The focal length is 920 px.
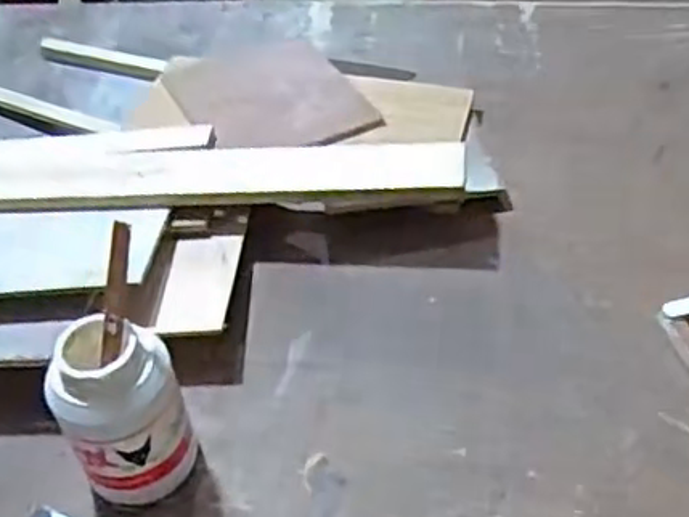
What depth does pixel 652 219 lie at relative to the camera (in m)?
0.965

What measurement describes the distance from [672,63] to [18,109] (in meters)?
0.838

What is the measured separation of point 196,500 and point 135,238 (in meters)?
0.263

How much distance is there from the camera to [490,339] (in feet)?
2.823

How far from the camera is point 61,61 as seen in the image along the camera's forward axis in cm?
120.8

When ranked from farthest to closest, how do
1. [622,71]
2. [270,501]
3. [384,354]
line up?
[622,71] > [384,354] > [270,501]

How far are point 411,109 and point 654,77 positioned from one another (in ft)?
1.065

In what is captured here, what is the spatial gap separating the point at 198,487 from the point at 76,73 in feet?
2.129

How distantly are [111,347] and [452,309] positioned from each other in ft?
1.112

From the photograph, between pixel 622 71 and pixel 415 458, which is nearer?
pixel 415 458

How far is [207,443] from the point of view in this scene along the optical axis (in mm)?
808

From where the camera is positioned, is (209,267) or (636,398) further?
(209,267)

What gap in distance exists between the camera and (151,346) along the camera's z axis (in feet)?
2.335

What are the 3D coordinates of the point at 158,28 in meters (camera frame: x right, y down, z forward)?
(-0.257, -0.317, 1.271)

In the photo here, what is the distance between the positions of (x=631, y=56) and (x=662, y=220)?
0.300m

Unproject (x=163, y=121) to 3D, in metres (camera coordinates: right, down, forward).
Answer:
(-0.208, -0.157, 1.055)

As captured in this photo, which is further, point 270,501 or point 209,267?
point 209,267

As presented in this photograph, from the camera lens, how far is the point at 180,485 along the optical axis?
2.543ft

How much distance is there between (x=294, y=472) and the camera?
2.555 ft

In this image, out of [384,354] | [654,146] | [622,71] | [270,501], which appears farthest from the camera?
[622,71]

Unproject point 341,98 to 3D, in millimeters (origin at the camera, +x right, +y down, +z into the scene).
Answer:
(-4, -186, 1071)

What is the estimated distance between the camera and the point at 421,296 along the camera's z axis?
90.4 centimetres

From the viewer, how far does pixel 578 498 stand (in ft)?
2.452
